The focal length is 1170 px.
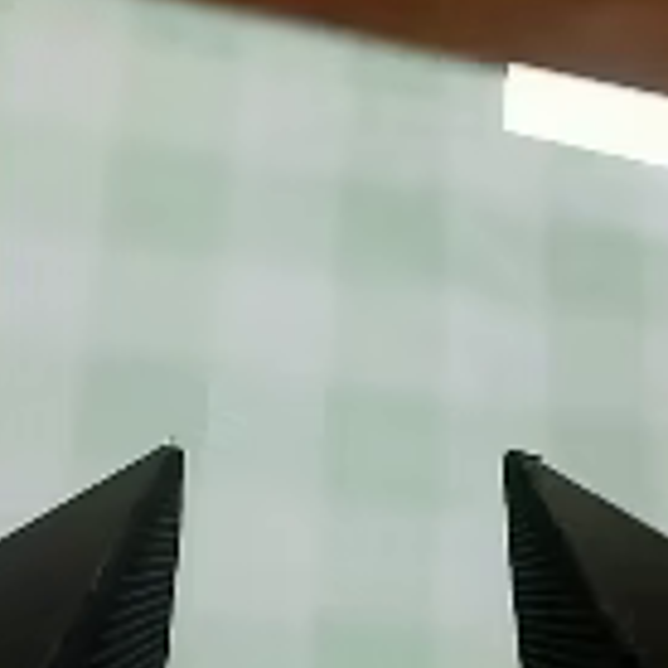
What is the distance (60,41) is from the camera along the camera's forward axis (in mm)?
382

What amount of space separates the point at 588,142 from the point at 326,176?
0.334 ft

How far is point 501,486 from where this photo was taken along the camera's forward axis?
372 millimetres

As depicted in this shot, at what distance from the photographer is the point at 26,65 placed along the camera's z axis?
0.38 metres

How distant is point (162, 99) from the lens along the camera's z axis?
0.39 metres

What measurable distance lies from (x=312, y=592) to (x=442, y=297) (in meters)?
0.11

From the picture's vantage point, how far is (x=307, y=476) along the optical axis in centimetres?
35.8

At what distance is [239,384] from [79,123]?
0.10m

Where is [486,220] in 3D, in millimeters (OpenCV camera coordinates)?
(53, -39, 402)

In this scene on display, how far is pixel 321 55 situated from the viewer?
0.41 meters

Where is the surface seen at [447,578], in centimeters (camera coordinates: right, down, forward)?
(3.5, 7.5, 35.9)

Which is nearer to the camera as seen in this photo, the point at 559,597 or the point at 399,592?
the point at 559,597

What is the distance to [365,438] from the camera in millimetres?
367

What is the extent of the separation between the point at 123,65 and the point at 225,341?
0.10 meters

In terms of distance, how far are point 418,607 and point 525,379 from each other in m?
0.08

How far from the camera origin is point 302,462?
14.14 inches

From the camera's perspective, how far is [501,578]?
0.36 meters

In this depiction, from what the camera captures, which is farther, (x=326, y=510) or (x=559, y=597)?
(x=326, y=510)

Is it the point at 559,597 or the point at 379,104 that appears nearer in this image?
the point at 559,597

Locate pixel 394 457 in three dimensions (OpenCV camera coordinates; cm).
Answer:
(1.9, 3.9, 36.7)
